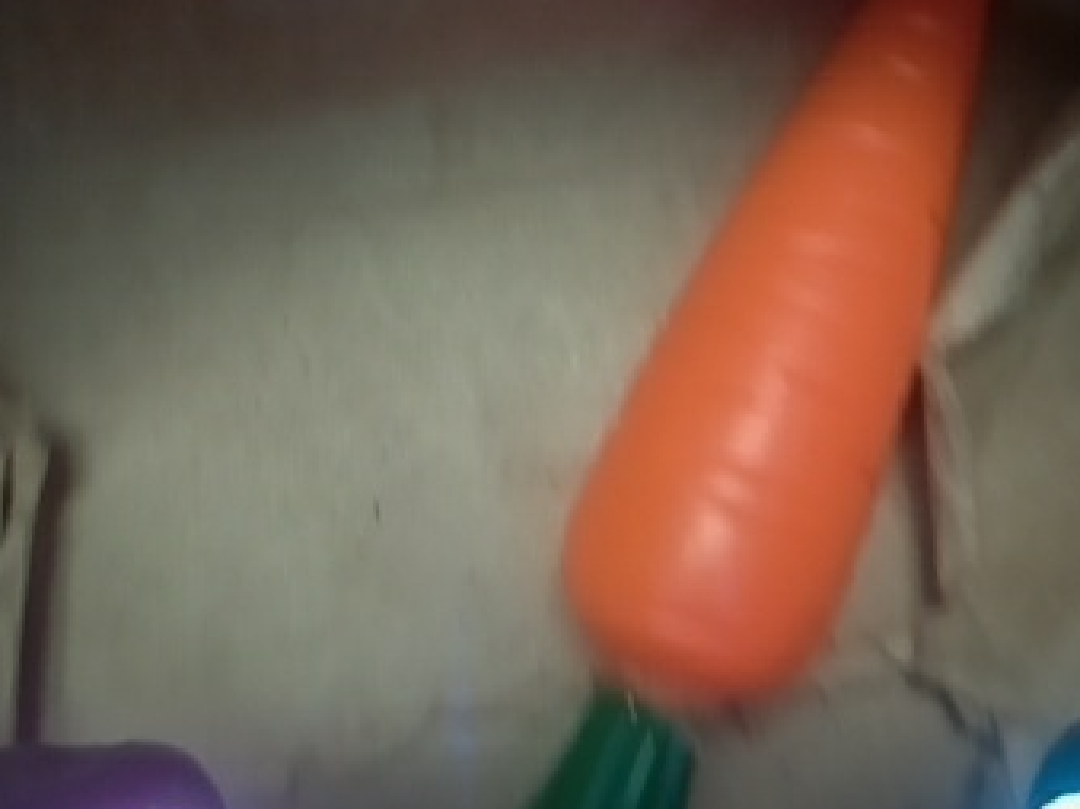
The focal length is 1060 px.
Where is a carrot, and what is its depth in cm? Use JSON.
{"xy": [721, 514], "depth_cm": 10.0}
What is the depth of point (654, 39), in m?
0.124
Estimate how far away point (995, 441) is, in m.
0.123
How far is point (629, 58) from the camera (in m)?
0.124
